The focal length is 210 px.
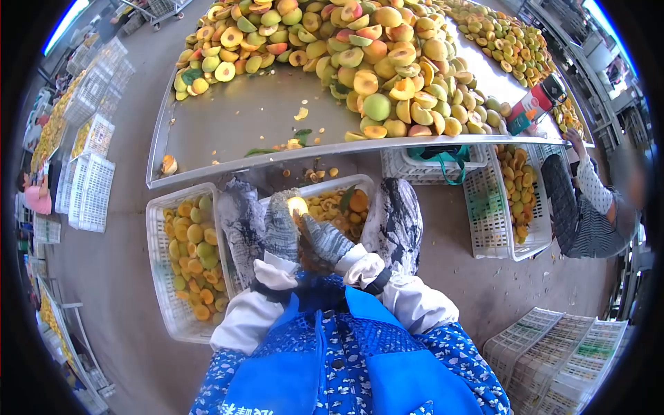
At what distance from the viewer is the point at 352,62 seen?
42.8 centimetres

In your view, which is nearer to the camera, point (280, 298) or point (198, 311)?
point (280, 298)

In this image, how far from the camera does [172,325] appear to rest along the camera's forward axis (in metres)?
0.545

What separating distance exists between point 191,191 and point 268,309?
55.6cm

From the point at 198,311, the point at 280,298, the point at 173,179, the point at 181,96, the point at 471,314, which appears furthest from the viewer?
the point at 471,314

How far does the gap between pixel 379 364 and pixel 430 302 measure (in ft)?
0.643

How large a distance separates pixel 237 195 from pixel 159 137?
1.171 ft

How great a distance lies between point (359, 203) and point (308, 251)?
304 millimetres

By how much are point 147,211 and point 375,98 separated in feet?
3.056

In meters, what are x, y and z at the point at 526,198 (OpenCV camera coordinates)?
(0.879, -0.001, 0.681)

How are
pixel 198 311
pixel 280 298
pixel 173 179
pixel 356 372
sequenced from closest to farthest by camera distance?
pixel 356 372 < pixel 280 298 < pixel 173 179 < pixel 198 311

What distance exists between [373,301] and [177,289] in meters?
0.855

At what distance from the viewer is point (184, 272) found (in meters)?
0.646

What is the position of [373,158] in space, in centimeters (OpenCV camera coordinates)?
(16.8, -18.1, 93.2)

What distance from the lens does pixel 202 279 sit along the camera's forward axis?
2.186 ft

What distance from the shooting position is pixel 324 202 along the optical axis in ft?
2.149

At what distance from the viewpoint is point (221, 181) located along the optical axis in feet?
2.961

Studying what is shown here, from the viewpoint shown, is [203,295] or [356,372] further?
[203,295]

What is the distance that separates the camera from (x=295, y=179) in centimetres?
90.1

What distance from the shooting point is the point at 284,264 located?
13.48 inches

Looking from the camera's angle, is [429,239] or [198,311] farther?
[429,239]

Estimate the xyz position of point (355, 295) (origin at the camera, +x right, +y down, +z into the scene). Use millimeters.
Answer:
(28, 136, 278)

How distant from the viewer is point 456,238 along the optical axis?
0.861 m
